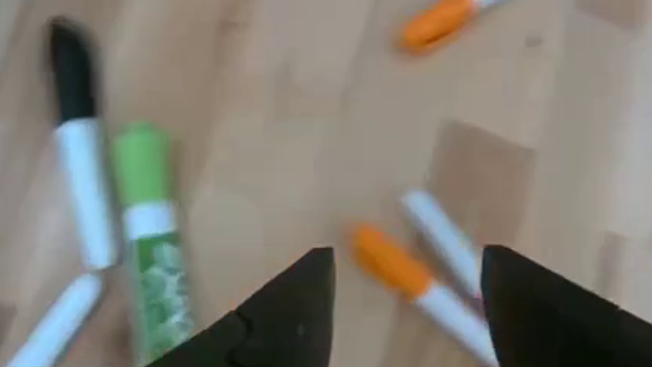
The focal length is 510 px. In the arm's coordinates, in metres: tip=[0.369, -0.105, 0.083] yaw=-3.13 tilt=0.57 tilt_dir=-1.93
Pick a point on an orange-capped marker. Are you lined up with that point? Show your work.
Orange-capped marker: at (402, 270)
Spot straight below the gripper: (340, 272)
Offset right in the picture ≈ 0.022 m
Offset up in the picture ≈ 0.001 m
Picture right, in the arm's axes = (cos(yaw), sin(yaw)) = (cos(-3.13), sin(-3.13)) = (-1.000, -0.012)
Picture up, in the arm's axes = (-sin(yaw), cos(yaw)) = (0.012, -1.000)
Move = offset right × picture right + offset up × picture up = 0.022 × (-1.000, -0.012) + 0.001 × (0.012, -1.000) = (-0.022, -0.001) m
New position = tip + move = (0.369, -0.105) + (-0.022, -0.001) = (0.347, -0.106) m
Distance to move = √((-0.022)² + (-0.001)²) = 0.022 m
Lined up (within 0.02 m)? 0.022 ≥ 0.02, so no
